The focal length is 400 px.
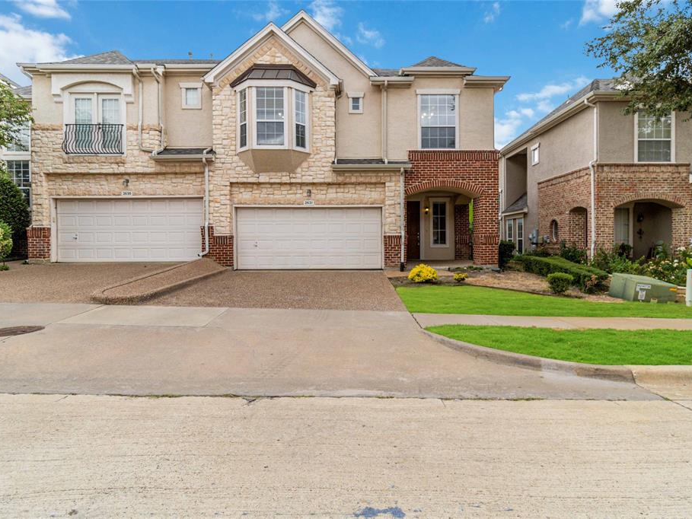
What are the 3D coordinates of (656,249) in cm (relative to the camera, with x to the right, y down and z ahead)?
(1214, -40, 1544)

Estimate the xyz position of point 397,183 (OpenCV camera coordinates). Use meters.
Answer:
(1.99, -2.89, 15.38)

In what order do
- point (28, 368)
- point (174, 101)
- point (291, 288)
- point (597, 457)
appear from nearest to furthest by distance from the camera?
point (597, 457), point (28, 368), point (291, 288), point (174, 101)

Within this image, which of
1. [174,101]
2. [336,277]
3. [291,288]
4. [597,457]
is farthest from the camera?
[174,101]

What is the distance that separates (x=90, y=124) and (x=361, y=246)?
37.0 feet

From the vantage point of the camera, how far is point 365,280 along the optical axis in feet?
42.2

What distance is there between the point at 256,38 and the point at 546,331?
13.8 meters

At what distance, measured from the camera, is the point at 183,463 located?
3065 mm

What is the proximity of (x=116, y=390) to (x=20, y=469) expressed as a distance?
1580 mm

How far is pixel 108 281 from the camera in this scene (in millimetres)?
11501

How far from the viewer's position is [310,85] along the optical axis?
14.8 m

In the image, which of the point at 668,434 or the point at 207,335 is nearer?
the point at 668,434

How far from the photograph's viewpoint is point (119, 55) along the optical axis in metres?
16.7

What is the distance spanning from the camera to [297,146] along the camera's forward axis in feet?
48.3

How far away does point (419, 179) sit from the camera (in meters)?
15.5

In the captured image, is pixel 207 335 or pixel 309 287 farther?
pixel 309 287

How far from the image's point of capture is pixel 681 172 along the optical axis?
14.9m

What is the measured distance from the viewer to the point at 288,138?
567 inches

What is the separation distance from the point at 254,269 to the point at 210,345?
947cm

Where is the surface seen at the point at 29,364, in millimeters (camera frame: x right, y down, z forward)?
(-4087, 1363, 5356)

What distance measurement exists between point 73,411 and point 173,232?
12770 mm

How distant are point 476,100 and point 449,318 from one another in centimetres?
1102

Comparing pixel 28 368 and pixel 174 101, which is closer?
pixel 28 368
